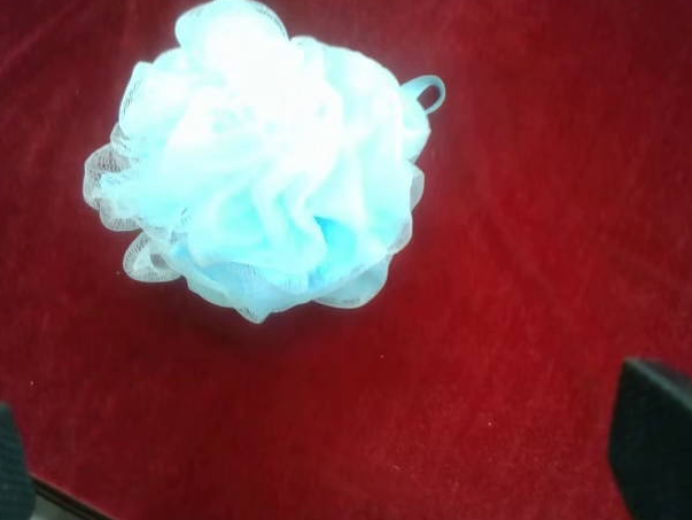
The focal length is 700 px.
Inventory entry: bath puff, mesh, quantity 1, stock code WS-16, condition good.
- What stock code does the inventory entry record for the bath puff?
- Stock code WS-16
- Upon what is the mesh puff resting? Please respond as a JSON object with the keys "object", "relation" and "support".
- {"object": "mesh puff", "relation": "on", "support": "red fabric-like surface"}
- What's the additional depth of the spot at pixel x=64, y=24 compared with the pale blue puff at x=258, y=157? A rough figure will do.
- 0.17m
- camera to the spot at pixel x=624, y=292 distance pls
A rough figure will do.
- 0.34m
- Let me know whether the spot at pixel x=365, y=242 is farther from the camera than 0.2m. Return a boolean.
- True
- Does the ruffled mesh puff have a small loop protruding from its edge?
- Yes, a small loop protrudes from the edge of the puff.
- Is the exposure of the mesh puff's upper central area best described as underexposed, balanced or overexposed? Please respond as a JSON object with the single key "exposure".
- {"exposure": "overexposed"}
